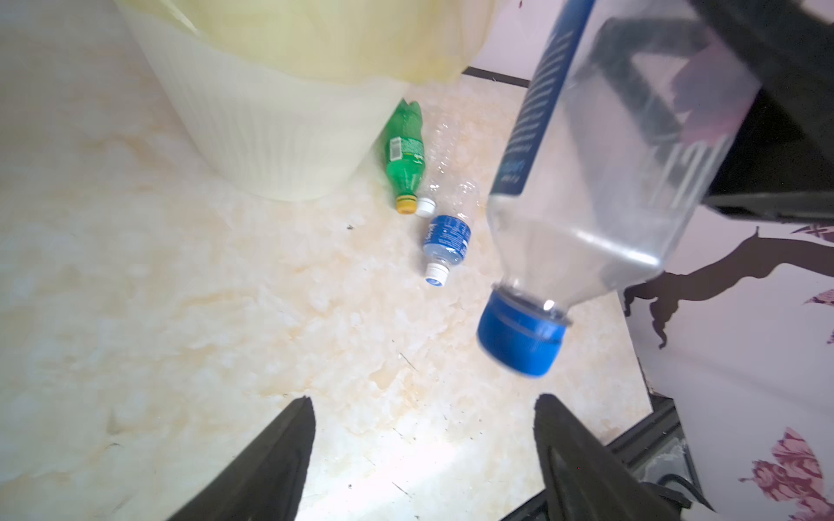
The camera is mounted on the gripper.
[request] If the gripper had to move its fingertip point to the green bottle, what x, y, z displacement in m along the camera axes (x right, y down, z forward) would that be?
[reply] (-0.025, -0.196, 0.322)
